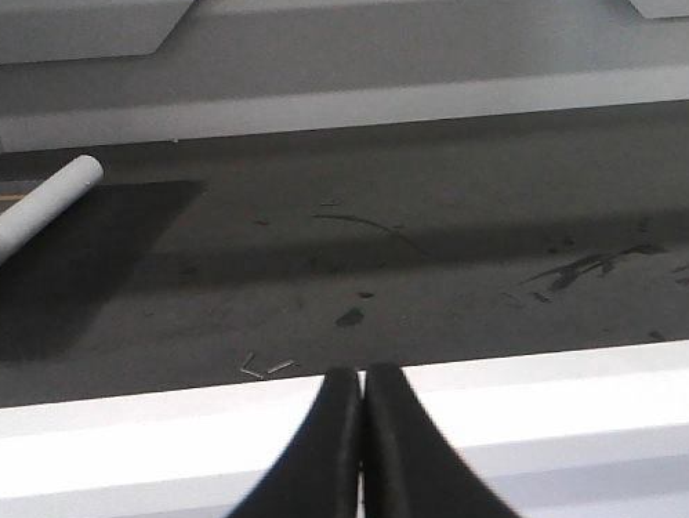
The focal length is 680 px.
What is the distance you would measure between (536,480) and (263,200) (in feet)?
1.50

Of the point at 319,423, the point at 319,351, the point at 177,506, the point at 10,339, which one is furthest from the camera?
the point at 10,339

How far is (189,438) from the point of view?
333 mm

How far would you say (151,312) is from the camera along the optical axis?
49.7 centimetres

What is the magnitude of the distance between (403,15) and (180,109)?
35.8cm

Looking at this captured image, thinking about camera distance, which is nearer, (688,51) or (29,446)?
(29,446)

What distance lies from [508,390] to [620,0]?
0.84m

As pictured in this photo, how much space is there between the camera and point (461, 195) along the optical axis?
69.9cm

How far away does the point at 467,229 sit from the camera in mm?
606

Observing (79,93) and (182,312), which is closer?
(182,312)

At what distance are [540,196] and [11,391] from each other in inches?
19.47

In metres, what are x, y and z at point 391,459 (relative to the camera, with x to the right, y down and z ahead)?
(0.006, 0.025, 0.086)

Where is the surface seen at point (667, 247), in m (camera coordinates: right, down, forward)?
(0.258, -0.009, 0.539)

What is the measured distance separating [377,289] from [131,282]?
7.88 inches

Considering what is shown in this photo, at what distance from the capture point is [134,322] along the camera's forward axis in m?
0.48

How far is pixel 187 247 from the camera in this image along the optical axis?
61.3 cm

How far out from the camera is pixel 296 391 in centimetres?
35.6

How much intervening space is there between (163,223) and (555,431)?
0.47 m

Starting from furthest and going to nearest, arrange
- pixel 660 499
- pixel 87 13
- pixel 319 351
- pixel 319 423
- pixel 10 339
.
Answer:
pixel 87 13
pixel 10 339
pixel 319 351
pixel 660 499
pixel 319 423

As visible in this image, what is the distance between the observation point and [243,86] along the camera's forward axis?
1007 mm

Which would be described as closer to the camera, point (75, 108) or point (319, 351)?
point (319, 351)

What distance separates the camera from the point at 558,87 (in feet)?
3.40

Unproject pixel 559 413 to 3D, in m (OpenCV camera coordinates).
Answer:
(0.106, 0.076, 0.334)
